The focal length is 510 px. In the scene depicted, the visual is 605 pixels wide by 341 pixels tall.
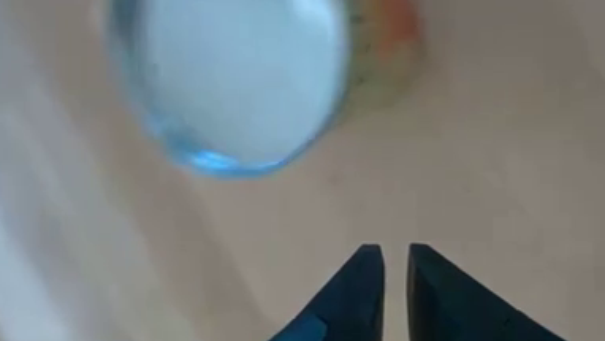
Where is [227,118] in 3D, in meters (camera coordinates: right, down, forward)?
(-0.020, -0.014, 0.138)

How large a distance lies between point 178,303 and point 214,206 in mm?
67

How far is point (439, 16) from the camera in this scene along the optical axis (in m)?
0.199

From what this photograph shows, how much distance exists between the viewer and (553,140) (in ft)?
0.633

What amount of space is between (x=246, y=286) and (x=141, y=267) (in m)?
0.066

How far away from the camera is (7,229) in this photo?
1.086 feet

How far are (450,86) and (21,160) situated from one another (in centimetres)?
24.8

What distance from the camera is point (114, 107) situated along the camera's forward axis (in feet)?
0.897

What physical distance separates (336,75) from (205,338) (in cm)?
21.4

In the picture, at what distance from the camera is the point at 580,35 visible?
0.180 meters

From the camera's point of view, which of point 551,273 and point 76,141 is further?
point 76,141

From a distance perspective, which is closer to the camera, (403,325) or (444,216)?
(444,216)

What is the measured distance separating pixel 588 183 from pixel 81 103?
0.249 meters

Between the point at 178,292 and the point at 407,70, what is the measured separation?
176mm

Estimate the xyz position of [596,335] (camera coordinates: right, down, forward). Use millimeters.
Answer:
(124, 70, 205)

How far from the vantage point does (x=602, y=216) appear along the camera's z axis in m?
0.192

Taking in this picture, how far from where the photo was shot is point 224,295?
0.910ft

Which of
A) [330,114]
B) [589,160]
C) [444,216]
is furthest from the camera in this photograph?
[444,216]

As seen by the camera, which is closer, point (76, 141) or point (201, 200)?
point (201, 200)

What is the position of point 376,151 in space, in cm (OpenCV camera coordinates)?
(3.3, -0.8, 22.3)

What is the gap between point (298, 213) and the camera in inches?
9.72

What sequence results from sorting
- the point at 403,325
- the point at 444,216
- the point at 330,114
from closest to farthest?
the point at 330,114 → the point at 444,216 → the point at 403,325

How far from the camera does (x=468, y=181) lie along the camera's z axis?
0.210 metres
